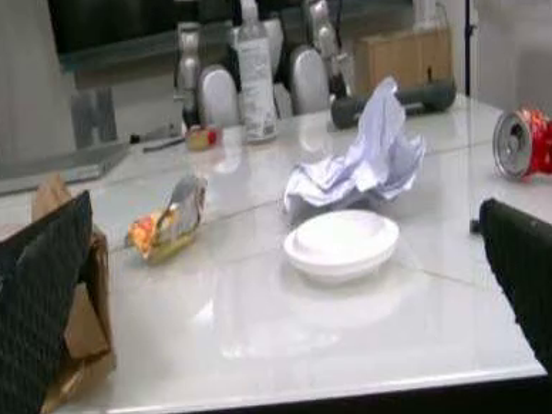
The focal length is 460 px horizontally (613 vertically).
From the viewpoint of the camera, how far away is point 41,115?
2628 mm

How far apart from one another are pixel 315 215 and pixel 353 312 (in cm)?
15.6

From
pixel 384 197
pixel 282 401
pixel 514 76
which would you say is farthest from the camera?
pixel 514 76

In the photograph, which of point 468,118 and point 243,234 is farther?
point 468,118

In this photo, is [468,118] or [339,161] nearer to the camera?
[339,161]

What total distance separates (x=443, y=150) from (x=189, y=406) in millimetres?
474

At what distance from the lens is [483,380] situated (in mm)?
270

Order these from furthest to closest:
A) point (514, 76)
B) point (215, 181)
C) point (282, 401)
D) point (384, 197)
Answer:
point (514, 76) → point (215, 181) → point (384, 197) → point (282, 401)

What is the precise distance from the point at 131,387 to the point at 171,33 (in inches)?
89.01

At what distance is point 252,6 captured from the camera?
788 millimetres

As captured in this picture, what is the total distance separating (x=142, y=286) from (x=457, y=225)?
0.945ft

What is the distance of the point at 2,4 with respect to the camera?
2.49m

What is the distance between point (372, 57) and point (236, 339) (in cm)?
204.5

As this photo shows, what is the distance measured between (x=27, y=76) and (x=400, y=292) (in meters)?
2.79

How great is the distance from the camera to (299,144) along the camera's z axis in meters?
0.78

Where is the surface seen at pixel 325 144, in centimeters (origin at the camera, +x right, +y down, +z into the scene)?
(7.7, -7.6, 75.3)

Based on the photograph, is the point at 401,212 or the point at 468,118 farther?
the point at 468,118

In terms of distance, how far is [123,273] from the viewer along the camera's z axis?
43.8 cm

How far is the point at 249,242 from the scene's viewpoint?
460 millimetres

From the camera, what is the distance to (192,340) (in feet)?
1.09

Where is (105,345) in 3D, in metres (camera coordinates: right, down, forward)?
(-0.108, 0.066, 0.284)

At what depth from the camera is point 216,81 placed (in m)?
1.07

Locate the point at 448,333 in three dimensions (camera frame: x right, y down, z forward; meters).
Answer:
(0.110, 0.061, 0.303)
